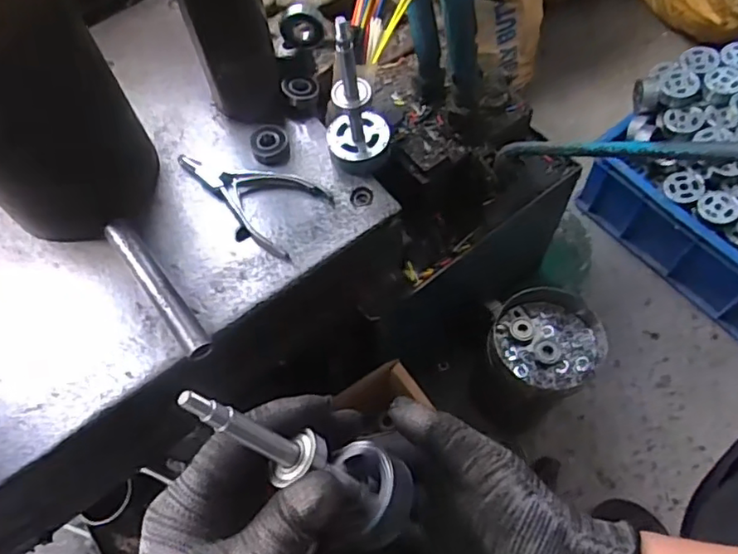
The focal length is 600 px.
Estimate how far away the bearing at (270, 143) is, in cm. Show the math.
Edge pixels: (270, 124), (270, 166)
Physical span across the line of sight ≈ 3.7 cm
Span in pixels = 166 - 124 = 42 px
Depth = focal length · physical span / span in pixels = 600 · 3.7 / 42 = 52.9 cm
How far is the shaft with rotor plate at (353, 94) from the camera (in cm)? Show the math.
Edge pixels: (343, 17), (343, 172)
Physical span across the line of sight ≈ 12.2 cm
Span in pixels = 172 - 17 = 155 px
Depth = focal length · physical span / span in pixels = 600 · 12.2 / 155 = 47.2 cm
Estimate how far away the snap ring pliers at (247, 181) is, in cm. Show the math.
Edge pixels: (177, 159), (333, 204)
Physical span across the line of sight ≈ 13.7 cm
Span in pixels = √((333 - 177)² + (204 - 159)²) = 162 px
Depth = focal length · physical span / span in pixels = 600 · 13.7 / 162 = 50.7 cm
